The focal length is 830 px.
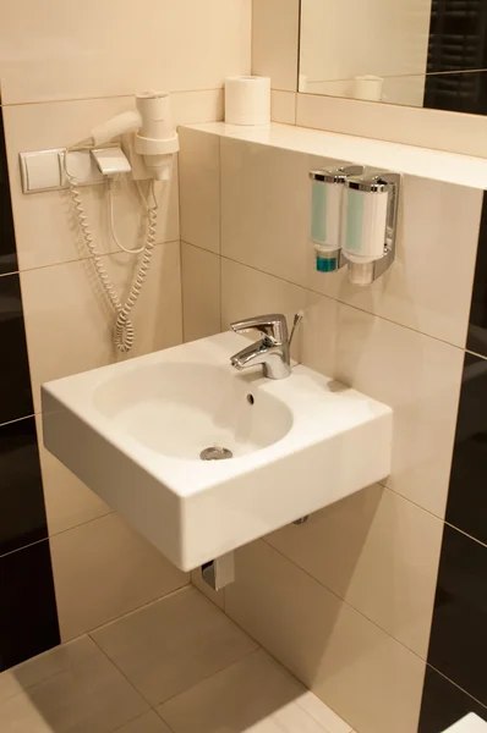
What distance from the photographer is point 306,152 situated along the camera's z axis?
5.18 ft

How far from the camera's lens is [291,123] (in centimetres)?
192

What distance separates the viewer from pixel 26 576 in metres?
2.00

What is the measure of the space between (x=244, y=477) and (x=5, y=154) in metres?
0.83

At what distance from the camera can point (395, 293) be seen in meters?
1.47

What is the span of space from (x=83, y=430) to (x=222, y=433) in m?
0.32

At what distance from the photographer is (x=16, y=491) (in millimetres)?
1912

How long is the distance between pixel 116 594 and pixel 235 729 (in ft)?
1.64

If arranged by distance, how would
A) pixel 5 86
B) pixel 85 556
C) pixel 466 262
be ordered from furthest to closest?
1. pixel 85 556
2. pixel 5 86
3. pixel 466 262

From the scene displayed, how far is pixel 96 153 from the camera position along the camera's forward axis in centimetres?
176

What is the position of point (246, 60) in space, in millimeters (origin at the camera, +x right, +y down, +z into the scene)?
(7, -721, 1962)

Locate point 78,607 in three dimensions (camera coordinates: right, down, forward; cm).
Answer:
(-42, 62, 213)

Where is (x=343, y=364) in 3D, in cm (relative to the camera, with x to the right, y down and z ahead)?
(20, 0, 163)

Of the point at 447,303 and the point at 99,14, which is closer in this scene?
the point at 447,303

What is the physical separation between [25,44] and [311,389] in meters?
0.88

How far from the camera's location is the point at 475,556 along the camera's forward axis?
1.47 m

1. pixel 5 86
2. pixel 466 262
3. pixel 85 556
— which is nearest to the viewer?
pixel 466 262

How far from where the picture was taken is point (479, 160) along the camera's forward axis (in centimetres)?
151

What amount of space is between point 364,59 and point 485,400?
84 cm

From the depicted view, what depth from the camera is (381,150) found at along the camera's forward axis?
1608 millimetres

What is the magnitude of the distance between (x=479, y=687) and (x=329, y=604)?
39 cm

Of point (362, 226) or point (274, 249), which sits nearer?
point (362, 226)

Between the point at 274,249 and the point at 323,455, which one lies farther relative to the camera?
the point at 274,249
